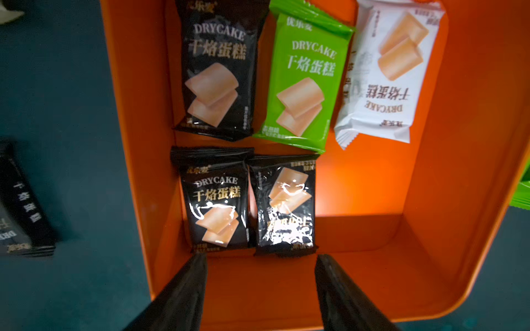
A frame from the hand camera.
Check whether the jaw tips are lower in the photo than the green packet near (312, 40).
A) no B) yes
B)
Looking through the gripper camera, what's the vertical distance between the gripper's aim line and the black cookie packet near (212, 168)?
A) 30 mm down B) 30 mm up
B)
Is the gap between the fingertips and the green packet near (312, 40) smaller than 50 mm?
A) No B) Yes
A)
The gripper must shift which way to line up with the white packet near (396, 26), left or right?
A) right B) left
A)
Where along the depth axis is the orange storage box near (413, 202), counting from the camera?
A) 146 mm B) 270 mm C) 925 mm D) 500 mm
A)
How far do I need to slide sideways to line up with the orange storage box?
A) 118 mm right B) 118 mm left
A)
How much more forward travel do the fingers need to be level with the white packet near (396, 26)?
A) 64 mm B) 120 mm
A)
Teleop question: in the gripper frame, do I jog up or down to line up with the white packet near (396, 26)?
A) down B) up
B)
